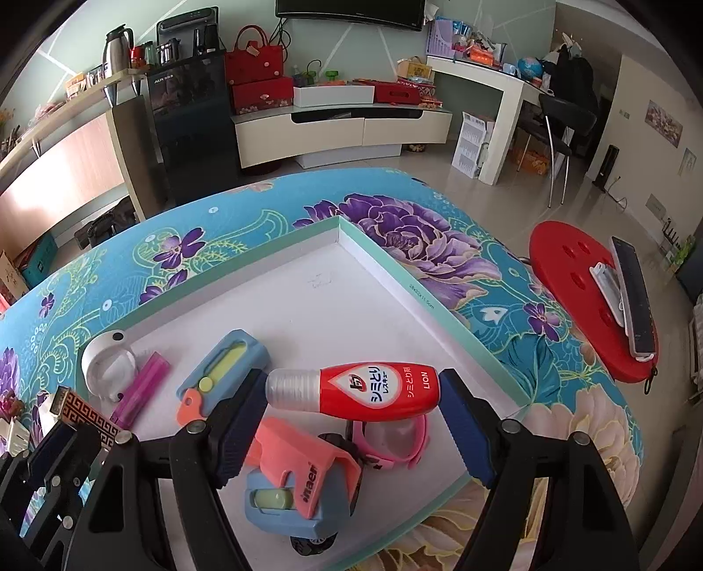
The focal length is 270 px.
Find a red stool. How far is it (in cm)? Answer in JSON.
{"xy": [562, 252], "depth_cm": 30.4}
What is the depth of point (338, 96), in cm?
105.9
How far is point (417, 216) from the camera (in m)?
0.305
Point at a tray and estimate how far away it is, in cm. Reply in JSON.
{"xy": [318, 294], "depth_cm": 22.8}
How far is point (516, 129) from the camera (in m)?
1.615
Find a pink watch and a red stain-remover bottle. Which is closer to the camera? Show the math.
Pink watch: at (384, 460), depth: about 13.4 cm
Red stain-remover bottle: at (357, 391), depth: about 10.5 cm
Compare the depths: 10.5 < 13.4
Answer: red stain-remover bottle
